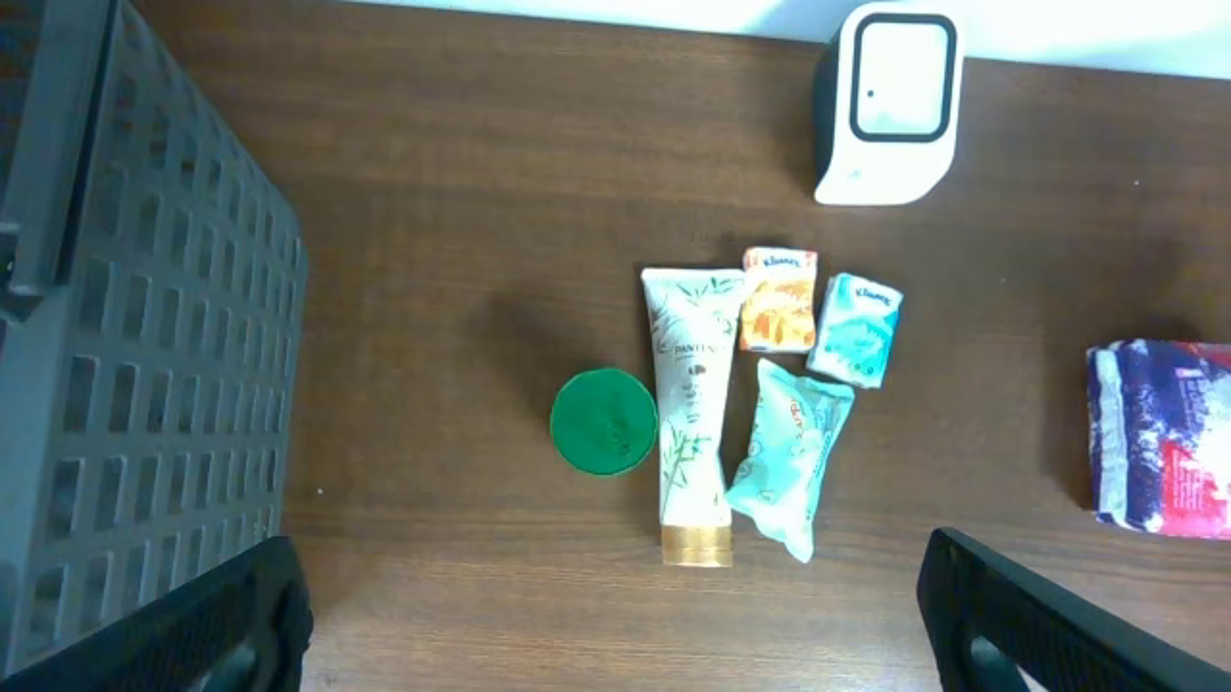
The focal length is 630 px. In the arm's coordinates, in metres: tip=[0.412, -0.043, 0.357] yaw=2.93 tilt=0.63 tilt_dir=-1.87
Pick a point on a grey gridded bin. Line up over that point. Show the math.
Grey gridded bin: pixel (150, 285)
Going straight down, the gripper lands at: (584, 480)
Offset right in the image ≈ -0.188 m
Offset up in the image ≈ 0.086 m
Image right, in the arm's axes = (cos(yaw), sin(yaw)) = (cos(2.93), sin(2.93)) = (-0.978, 0.210)
Image up, in the arm's axes = (-sin(yaw), cos(yaw)) = (-0.210, -0.978)
Move = offset right × image right + offset up × image up = -0.188 × (-0.978, 0.210) + 0.086 × (-0.210, -0.978) = (0.166, -0.124) m
New position = tip + move = (0.412, -0.043) + (0.166, -0.124) = (0.578, -0.167) m
Length of the move = √(0.166² + (-0.124)²) = 0.207 m
Already lined up (within 0.02 m)? 0.207 ≥ 0.02, so no
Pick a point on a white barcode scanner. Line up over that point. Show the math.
White barcode scanner: pixel (887, 83)
Going straight down, the gripper lands at: (584, 480)
Offset right in the image ≈ 0.207 m
Offset up in the image ≈ 0.275 m
Image right, in the arm's axes = (cos(yaw), sin(yaw)) = (cos(2.93), sin(2.93)) = (-0.978, 0.210)
Image up, in the arm's axes = (-sin(yaw), cos(yaw)) = (-0.210, -0.978)
Move = offset right × image right + offset up × image up = 0.207 × (-0.978, 0.210) + 0.275 × (-0.210, -0.978) = (-0.260, -0.225) m
New position = tip + move = (0.412, -0.043) + (-0.260, -0.225) = (0.152, -0.268) m
Length of the move = √((-0.260)² + (-0.225)²) = 0.344 m
Already lined up (within 0.02 m)? 0.344 ≥ 0.02, so no
